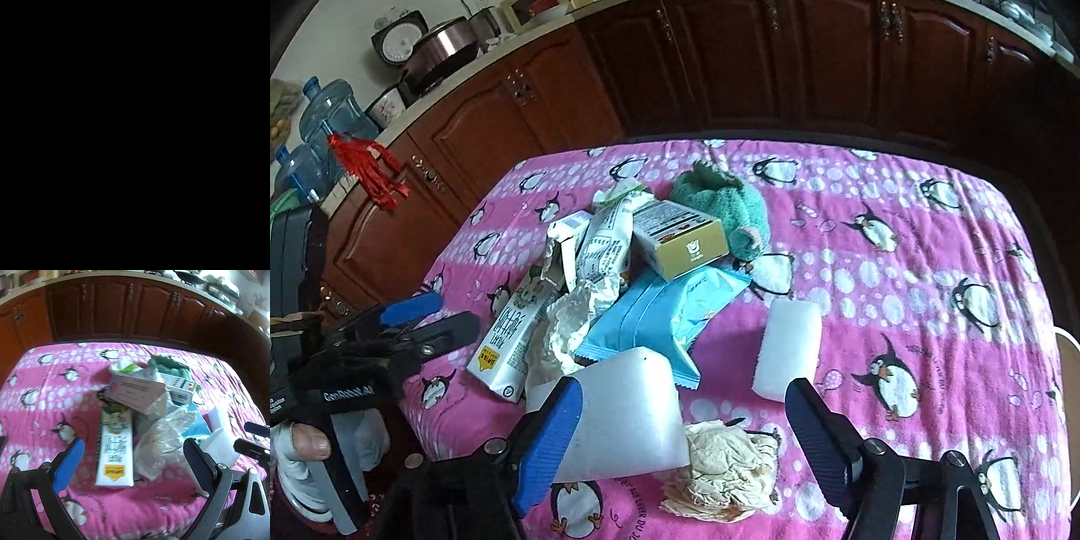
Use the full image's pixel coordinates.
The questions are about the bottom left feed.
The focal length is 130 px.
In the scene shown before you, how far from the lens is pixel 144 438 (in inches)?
6.95

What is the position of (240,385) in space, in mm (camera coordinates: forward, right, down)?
(353, 392, -74)

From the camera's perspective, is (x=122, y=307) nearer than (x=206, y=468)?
No

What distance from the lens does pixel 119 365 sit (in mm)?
273

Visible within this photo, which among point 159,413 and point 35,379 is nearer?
point 159,413

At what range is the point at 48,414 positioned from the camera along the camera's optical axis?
207 mm

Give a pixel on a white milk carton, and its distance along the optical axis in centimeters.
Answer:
[115, 446], 16.4 centimeters

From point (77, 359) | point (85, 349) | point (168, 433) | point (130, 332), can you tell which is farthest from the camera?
point (130, 332)

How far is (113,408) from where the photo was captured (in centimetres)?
19.9

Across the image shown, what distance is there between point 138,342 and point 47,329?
0.952 m

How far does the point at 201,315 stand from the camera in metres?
0.964

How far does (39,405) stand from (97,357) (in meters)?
0.185

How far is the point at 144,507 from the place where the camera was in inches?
4.87

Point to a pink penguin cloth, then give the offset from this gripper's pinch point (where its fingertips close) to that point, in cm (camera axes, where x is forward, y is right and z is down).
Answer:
[38, 399], offset (8.8, -20.7, -4.9)

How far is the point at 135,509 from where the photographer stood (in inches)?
4.75

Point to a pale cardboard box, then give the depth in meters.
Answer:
(135, 392), 0.188 meters

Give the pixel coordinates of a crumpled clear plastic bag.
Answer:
(162, 444)

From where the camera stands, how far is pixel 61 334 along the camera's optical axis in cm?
99.7

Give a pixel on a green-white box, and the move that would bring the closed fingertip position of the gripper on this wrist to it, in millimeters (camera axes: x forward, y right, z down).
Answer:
(181,388), offset (83, 82, -65)

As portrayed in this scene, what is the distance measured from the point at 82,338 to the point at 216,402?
128.6cm

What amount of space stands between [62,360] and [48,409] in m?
0.150

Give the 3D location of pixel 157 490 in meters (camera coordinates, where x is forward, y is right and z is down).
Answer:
(0.154, 0.033, 0.125)
